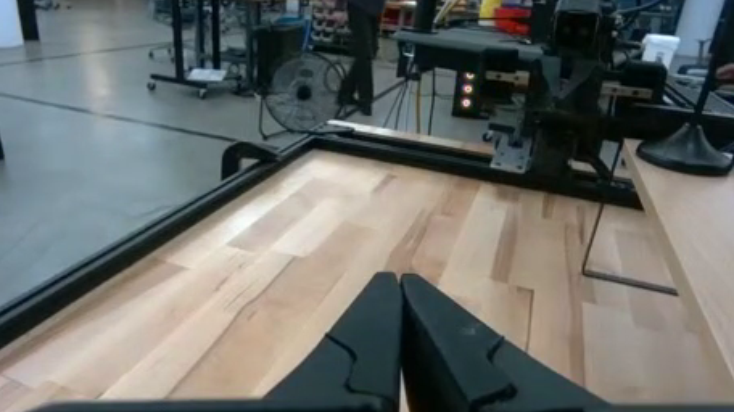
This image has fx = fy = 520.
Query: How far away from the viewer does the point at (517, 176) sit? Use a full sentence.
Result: The camera sees the point at (517, 176) at a depth of 0.79 metres.
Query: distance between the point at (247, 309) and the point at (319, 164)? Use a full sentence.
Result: The Euclidean distance from the point at (247, 309) to the point at (319, 164) measures 0.39 metres.
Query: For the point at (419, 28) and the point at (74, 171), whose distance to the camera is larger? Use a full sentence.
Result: Comparing how far the point at (419, 28) and the point at (74, 171) are from the camera, the farther is the point at (74, 171).
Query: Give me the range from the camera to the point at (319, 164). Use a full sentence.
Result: The distance from the camera to the point at (319, 164) comes out to 0.81 metres.
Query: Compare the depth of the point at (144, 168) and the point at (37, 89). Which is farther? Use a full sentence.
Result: Between the point at (37, 89) and the point at (144, 168), the one that lies farther from the camera is the point at (37, 89).
